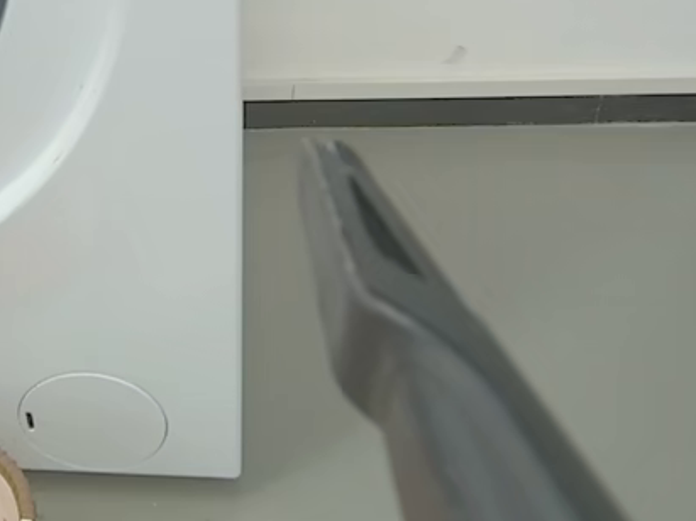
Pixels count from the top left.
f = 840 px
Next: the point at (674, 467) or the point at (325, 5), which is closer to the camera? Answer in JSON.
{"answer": "point at (674, 467)"}
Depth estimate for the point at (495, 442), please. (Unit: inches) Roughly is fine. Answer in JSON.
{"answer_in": 3}
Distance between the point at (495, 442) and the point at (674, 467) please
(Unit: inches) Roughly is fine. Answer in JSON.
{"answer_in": 30}
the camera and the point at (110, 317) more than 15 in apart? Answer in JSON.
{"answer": true}
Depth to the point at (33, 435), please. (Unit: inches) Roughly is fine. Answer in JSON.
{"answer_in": 25}
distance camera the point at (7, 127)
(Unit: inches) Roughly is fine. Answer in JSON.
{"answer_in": 19}
